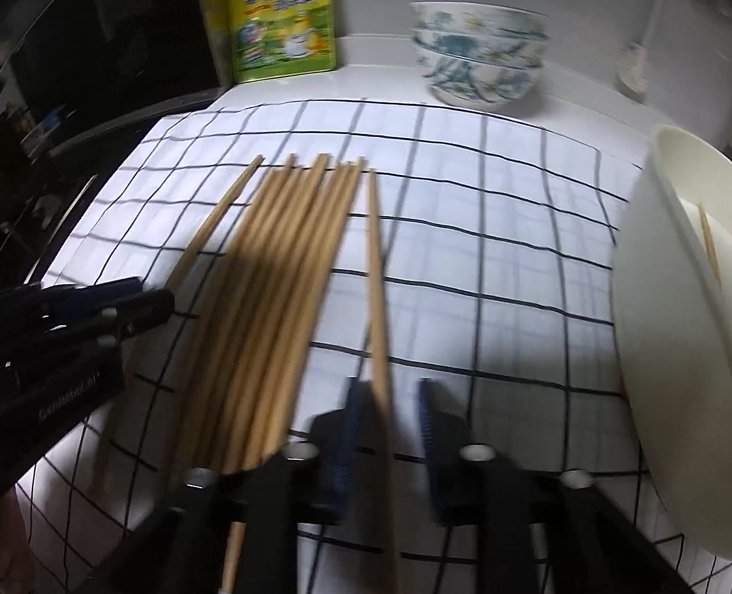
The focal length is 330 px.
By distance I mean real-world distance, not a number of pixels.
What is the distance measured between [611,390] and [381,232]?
142 mm

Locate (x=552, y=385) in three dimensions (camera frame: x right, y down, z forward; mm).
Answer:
(81, 38, 122)

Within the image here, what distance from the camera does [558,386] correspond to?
0.398ft

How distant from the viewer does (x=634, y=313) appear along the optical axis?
0.345 feet

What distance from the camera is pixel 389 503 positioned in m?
0.102

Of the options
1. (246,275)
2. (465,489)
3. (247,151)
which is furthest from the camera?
(247,151)

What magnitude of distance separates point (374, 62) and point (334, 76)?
0.057 metres

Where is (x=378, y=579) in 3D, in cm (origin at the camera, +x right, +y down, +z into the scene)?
(0.3, 10.4, 8.6)

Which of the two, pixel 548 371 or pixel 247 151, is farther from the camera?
pixel 247 151

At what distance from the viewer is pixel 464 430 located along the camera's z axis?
86 millimetres

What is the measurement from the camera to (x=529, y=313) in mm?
140

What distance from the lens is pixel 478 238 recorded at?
0.164 m

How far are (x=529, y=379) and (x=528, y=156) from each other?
163mm

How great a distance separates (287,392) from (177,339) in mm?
68

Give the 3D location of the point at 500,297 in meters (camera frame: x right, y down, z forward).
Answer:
(0.063, 0.000, 0.145)

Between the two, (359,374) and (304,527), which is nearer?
(304,527)

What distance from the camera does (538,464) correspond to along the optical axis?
105mm

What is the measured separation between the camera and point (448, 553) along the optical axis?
9.0 centimetres

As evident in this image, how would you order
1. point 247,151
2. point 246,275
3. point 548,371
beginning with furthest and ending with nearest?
point 247,151, point 246,275, point 548,371

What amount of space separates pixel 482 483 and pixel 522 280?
4.47 inches

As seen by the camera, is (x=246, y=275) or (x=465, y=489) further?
(x=246, y=275)

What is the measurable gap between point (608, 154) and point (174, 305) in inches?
12.40

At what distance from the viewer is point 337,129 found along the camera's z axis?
0.217m
